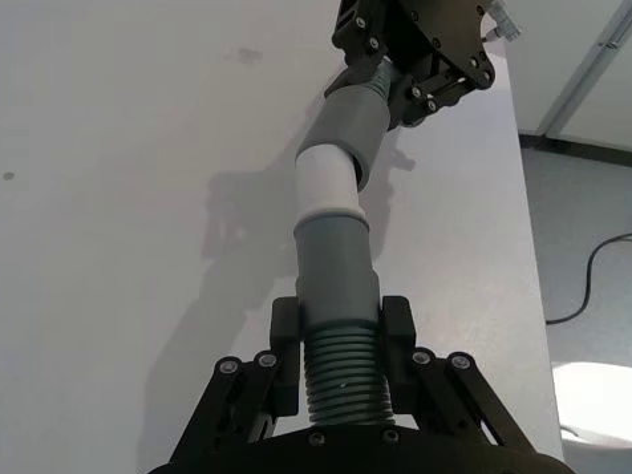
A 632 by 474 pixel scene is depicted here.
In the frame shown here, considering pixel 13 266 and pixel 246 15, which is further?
pixel 246 15

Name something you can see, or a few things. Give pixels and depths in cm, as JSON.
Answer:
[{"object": "ribbed hose", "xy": [340, 375], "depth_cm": 15.6}]

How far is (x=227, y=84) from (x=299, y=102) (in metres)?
0.06

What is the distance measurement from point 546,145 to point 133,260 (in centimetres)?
159.2

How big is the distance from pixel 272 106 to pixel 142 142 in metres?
0.10

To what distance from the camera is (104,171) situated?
31.4cm

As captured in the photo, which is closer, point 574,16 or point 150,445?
point 150,445

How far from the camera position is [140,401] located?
23.8cm

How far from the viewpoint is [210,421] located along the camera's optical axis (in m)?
0.14

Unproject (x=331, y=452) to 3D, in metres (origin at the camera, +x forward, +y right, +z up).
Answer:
(0.116, 0.003, -0.048)

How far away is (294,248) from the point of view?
0.32 meters

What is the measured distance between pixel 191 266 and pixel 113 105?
136 mm

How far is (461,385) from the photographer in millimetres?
146

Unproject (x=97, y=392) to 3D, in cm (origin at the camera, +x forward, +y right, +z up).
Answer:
(23.5, -9.9, -7.1)

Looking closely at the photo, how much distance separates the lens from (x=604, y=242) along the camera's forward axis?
4.642ft

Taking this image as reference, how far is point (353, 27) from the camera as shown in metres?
0.23

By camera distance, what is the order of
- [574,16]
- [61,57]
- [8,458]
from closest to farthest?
1. [8,458]
2. [61,57]
3. [574,16]

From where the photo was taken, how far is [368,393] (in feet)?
0.50
